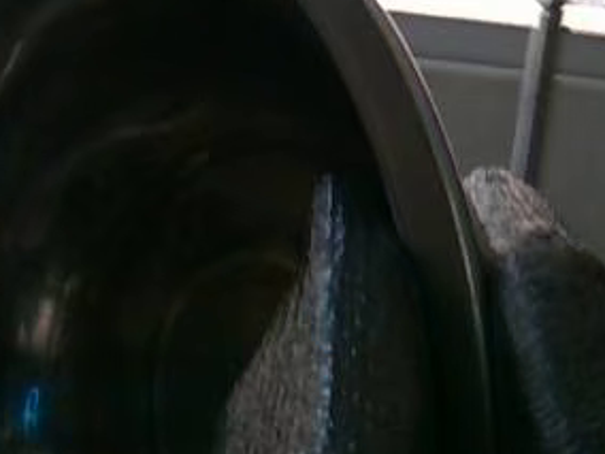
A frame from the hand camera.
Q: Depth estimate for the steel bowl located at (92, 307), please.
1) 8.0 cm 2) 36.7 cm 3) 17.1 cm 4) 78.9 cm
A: 3) 17.1 cm
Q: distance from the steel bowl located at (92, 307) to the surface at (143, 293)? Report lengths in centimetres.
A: 1.1 cm
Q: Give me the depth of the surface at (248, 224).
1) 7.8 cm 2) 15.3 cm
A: 2) 15.3 cm
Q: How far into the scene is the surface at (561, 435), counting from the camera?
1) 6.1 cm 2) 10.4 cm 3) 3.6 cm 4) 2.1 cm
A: 1) 6.1 cm
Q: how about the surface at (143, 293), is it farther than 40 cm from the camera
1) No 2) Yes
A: 1) No
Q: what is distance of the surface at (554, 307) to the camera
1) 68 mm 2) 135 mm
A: 1) 68 mm
